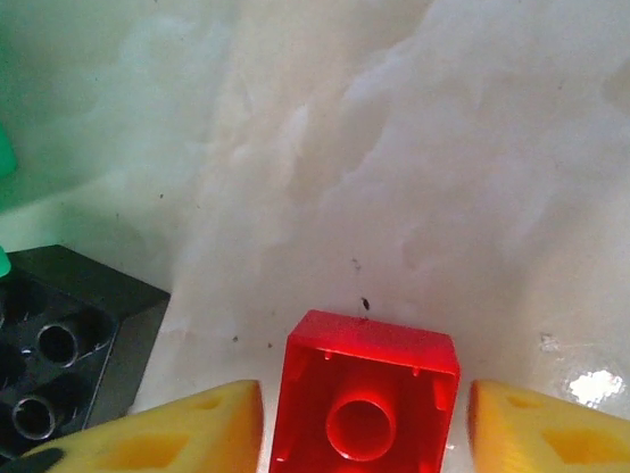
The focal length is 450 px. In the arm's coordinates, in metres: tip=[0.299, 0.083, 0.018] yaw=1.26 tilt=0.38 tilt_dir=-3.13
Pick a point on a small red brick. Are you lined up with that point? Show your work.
Small red brick: pixel (364, 392)
Where the gripper would land: (367, 402)
Offset right in the picture ≈ 0.001 m
Offset up in the picture ≈ 0.007 m
Picture right, in the arm's axes = (cos(yaw), sin(yaw)) = (cos(1.26), sin(1.26)) = (0.306, 0.952)
Picture up, in the arm's axes = (-sin(yaw), cos(yaw)) = (-0.952, 0.306)
Move = offset right * picture right + offset up * picture up = 0.001 * (0.306, 0.952) + 0.007 * (-0.952, 0.306) = (-0.006, 0.003) m
New position = tip + move = (0.299, 0.083) + (-0.006, 0.003) = (0.293, 0.086) m
Length of the move = sqrt((-0.006)^2 + 0.003^2) = 0.007 m
Lined up (within 0.02 m)? 0.007 < 0.02, so yes
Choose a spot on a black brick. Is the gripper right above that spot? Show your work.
Black brick: pixel (63, 343)
Where the gripper would land: (367, 402)
Offset right in the picture ≈ -0.059 m
Offset up in the picture ≈ 0.014 m
Picture right, in the arm's axes = (cos(yaw), sin(yaw)) = (cos(1.26), sin(1.26)) = (0.306, 0.952)
Picture up, in the arm's axes = (-sin(yaw), cos(yaw)) = (-0.952, 0.306)
Move = offset right * picture right + offset up * picture up = -0.059 * (0.306, 0.952) + 0.014 * (-0.952, 0.306) = (-0.031, -0.052) m
New position = tip + move = (0.299, 0.083) + (-0.031, -0.052) = (0.268, 0.031) m
Length of the move = sqrt((-0.031)^2 + (-0.052)^2) = 0.061 m
Lined up (within 0.02 m)? 0.061 >= 0.02, so no
